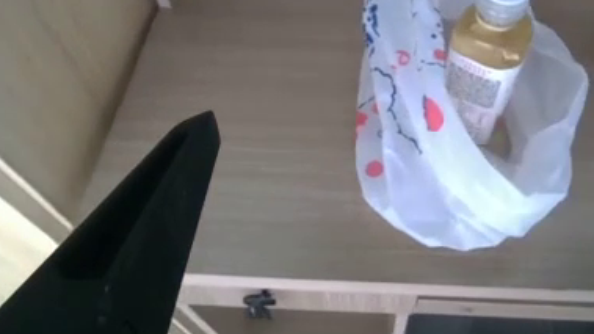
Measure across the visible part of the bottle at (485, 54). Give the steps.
Real size ≈ 6.1 cm
Edges: (450, 40), (520, 68)
Size in the image = sqrt((520 - 450)^2 + (68 - 40)^2) = 75 px
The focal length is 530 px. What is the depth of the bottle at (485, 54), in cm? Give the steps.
Distance from the camera = focal length * real size / size in the image = 530 * 6.1 / 75 = 43.1 cm
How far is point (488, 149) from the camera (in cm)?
51.2
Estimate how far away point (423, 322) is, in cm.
113.5
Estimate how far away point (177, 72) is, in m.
0.583
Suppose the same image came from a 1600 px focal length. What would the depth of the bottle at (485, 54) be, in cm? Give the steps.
Distance from the camera = focal length * real size / size in the image = 1600 * 6.1 / 75 = 130.1 cm
